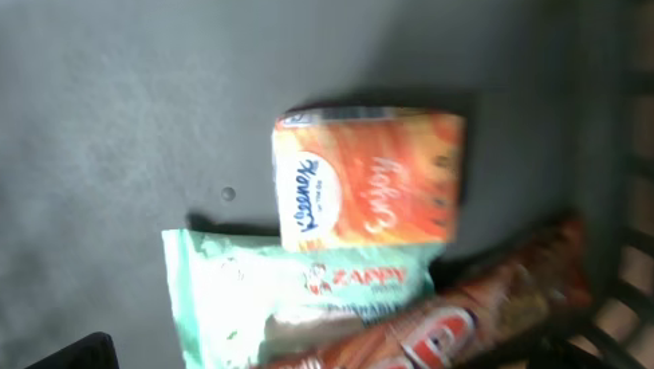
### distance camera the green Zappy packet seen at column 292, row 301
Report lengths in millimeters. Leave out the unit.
192

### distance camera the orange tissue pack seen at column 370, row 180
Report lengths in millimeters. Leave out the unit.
161

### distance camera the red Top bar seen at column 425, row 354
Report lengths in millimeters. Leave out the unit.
185

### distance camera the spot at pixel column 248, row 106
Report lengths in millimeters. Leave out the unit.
195

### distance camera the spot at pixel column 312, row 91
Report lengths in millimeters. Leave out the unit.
195

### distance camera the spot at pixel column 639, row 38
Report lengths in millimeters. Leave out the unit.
184

